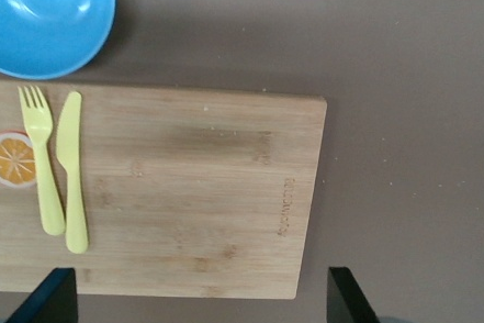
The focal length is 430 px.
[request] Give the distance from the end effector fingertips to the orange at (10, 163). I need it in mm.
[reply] About 312mm straight-line.
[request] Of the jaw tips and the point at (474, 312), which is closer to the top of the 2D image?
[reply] The jaw tips are nearer the top of the 2D image than the point at (474, 312).
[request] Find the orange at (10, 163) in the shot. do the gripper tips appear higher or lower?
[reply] In the shot, the gripper tips appear lower than the orange at (10, 163).
